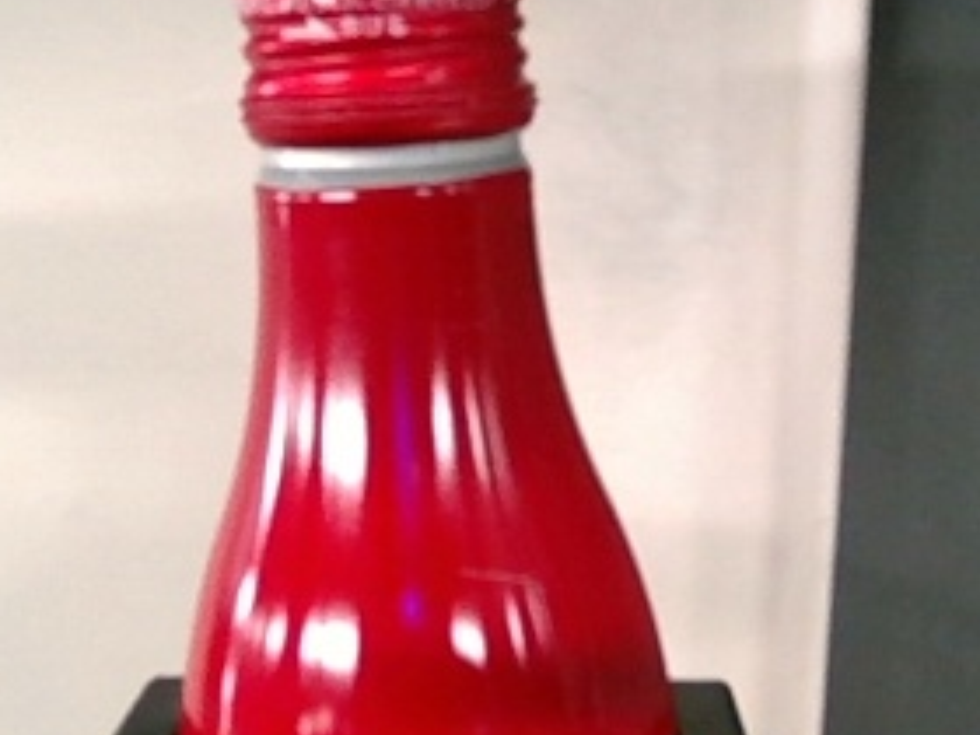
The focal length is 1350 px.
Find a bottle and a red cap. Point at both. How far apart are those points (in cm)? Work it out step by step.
Bottle: pixel (425, 719), depth: about 11.2 cm
Red cap: pixel (376, 43), depth: about 11.2 cm
Offset across the image: about 5.6 cm
Depth offset = 11.2 - 11.2 = 0.0 cm
Straight-line distance = sqrt(offset across the image^2 + depth offset^2) = sqrt(5.6^2 + 0.0^2) = 5.6 cm
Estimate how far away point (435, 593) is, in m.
0.113
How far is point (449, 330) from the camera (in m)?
0.115
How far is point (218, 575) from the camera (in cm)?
12.4
